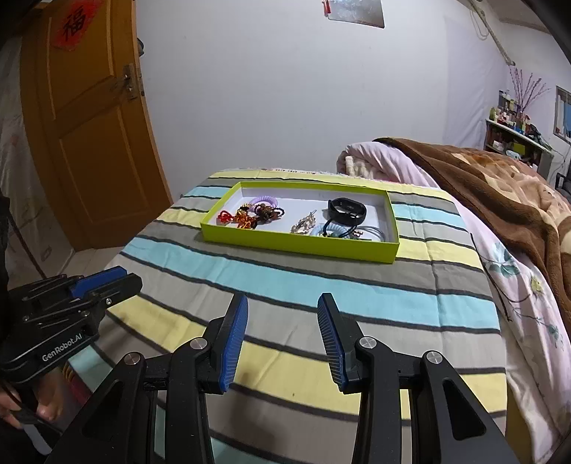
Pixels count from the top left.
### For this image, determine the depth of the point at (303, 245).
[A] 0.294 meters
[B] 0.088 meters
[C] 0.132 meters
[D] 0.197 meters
A

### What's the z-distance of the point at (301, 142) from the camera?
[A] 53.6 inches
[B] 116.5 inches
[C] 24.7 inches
A

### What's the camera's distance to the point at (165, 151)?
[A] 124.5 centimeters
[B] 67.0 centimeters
A

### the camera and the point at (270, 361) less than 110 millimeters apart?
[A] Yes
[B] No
B

